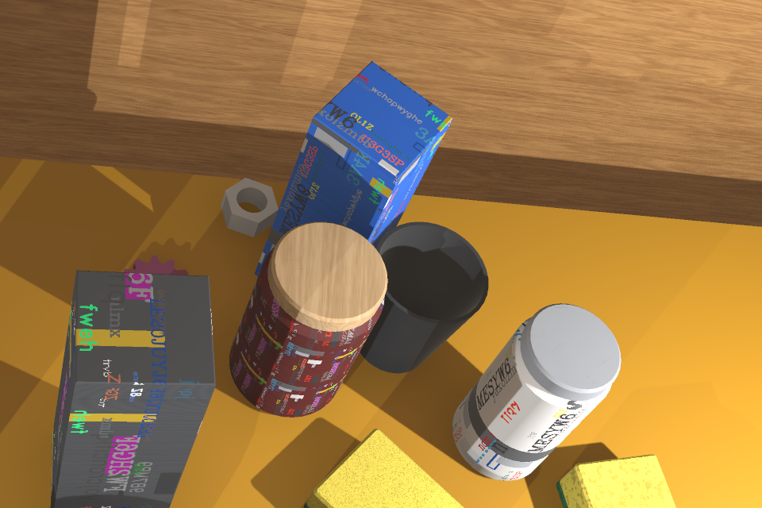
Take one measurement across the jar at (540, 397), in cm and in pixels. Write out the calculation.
Real size ~ 7.1 cm
Endpoints: (497, 355), (573, 429)
Size in the image = sqrt((573 - 497)**2 + (429 - 355)**2) = 106 px
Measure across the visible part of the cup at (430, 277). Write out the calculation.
Real size ~ 11.1 cm
Endpoints: (416, 367), (439, 226)
Size in the image = sqrt((439 - 416)**2 + (367 - 226)**2) = 143 px
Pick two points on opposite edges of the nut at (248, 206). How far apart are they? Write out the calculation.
Real size ~ 4.3 cm
Endpoints: (240, 231), (258, 182)
Size in the image = sqrt((258 - 240)**2 + (231 - 182)**2) = 52 px
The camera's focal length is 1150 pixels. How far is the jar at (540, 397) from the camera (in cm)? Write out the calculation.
Depth = focal length * real size / size in the image = 1150 * 7.1 / 106 = 77.0 cm
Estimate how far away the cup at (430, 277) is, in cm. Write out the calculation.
Depth = focal length * real size / size in the image = 1150 * 11.1 / 143 = 89.3 cm
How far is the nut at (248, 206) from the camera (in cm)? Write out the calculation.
Depth = focal length * real size / size in the image = 1150 * 4.3 / 52 = 95.1 cm
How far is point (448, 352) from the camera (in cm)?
91.1
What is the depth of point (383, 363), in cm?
87.3
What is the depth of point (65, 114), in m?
1.106
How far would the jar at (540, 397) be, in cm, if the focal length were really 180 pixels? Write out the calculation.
Depth = focal length * real size / size in the image = 180 * 7.1 / 106 = 12.1 cm
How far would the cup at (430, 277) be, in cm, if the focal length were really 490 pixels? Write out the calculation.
Depth = focal length * real size / size in the image = 490 * 11.1 / 143 = 38.0 cm
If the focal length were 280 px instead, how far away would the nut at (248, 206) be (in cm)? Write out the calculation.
Depth = focal length * real size / size in the image = 280 * 4.3 / 52 = 23.2 cm
